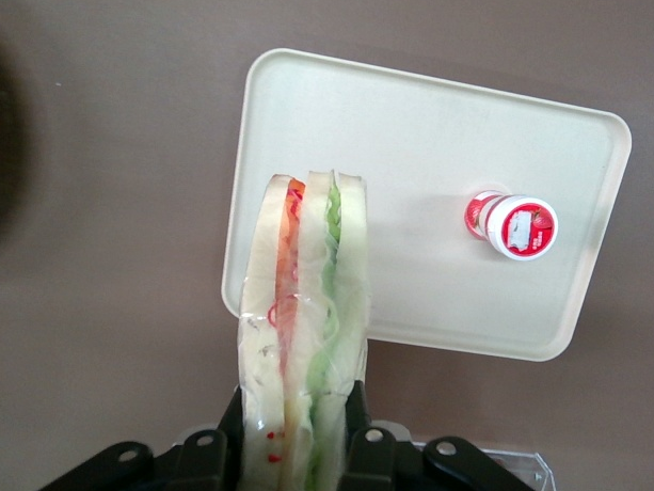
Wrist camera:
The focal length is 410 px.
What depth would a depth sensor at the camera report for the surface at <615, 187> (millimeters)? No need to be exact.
About 423mm.
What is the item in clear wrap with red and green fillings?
A sandwich
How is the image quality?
Slightly soft and hazy
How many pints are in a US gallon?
There are 8 pints in a US gallon.
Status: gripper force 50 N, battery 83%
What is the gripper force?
50 N
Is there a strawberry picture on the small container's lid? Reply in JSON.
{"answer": "yes"}
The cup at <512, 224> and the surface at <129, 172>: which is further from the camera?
That's the surface at <129, 172>.
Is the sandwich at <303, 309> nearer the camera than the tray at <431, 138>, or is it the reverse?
Closer: the sandwich
